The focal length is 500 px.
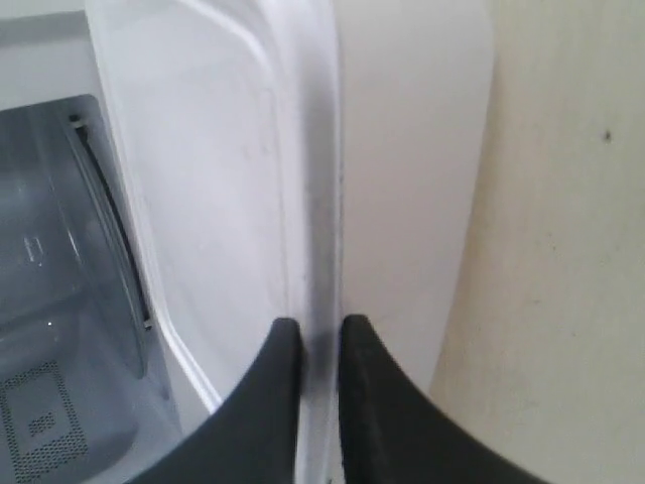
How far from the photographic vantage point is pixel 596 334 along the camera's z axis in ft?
0.416

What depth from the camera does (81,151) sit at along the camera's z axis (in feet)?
1.102

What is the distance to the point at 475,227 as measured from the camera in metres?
0.148

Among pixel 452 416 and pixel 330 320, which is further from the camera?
pixel 452 416

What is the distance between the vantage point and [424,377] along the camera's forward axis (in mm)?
187

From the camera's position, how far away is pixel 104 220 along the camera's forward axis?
0.345m

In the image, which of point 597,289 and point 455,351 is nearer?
point 597,289

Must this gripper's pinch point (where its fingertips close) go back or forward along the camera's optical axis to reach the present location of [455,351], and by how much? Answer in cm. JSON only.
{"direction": "forward", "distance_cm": 5.3}

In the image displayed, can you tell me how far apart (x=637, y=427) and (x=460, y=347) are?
2.20 inches

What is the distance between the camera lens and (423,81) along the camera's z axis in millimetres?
140

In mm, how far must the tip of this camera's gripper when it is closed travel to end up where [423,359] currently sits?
73

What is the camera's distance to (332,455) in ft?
0.428

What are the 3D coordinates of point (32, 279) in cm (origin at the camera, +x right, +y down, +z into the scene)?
(-31.2, 6.3, 54.3)

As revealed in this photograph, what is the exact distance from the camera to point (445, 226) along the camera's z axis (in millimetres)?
155

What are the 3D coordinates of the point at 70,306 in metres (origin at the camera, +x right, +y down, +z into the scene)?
(-0.276, 0.092, 0.552)

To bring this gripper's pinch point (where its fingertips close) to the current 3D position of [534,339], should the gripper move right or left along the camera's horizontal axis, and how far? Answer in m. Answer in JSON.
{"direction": "right", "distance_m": 0.062}

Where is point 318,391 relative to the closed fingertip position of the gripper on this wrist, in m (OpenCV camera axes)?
(0.000, 0.008, -0.003)

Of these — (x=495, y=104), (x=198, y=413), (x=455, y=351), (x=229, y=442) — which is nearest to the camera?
(x=229, y=442)

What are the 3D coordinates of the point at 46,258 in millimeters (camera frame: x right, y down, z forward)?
(-297, 40, 544)

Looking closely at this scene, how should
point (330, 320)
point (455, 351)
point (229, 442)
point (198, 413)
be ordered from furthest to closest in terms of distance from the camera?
1. point (198, 413)
2. point (455, 351)
3. point (330, 320)
4. point (229, 442)

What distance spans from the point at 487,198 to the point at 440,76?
36 millimetres

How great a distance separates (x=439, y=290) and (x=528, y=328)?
31 mm

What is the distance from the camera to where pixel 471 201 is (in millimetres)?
148

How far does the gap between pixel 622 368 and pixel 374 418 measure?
0.272ft

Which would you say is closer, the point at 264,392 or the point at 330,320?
the point at 264,392

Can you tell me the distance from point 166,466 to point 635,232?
105 millimetres
